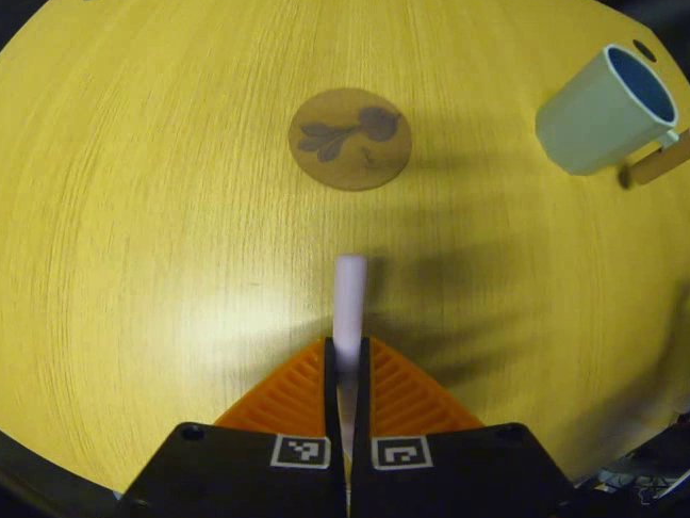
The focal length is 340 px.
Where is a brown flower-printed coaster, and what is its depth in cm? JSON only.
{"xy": [349, 139], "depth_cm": 20.5}
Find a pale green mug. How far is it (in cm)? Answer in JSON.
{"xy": [603, 116], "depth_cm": 16.4}
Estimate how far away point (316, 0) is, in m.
0.254
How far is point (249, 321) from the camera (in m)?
0.163
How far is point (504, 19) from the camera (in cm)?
28.9
